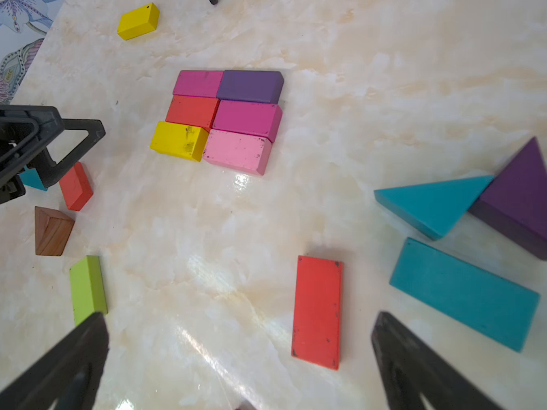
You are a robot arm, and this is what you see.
Query: Is the teal triangle near x=430, y=206 leftward or rightward of the gripper? Reply in plain English.
Result: The side of the gripper that the teal triangle near x=430, y=206 is on is the right.
Query: Where's the purple triangle near x=516, y=204 relative to the claw, left or right? Reply in plain English.
Result: Relative to the end effector, the purple triangle near x=516, y=204 falls on the right.
Query: Compute the depth of the purple triangle near x=516, y=204 in camera coordinates. Round it. Reply in plain English.
Result: The purple triangle near x=516, y=204 lies at roughly 5 inches from the camera.
Query: How far apart are the fingertips and the yellow brick near x=179, y=140? Round it. Reply in plain English.
Result: The yellow brick near x=179, y=140 sits 8 inches from the gripper's fingertips.
Query: Camera view: the purple brick near x=252, y=86 left or right of the gripper? Reply in plain English.
Result: The lateral correction needed for the purple brick near x=252, y=86 is to the right.
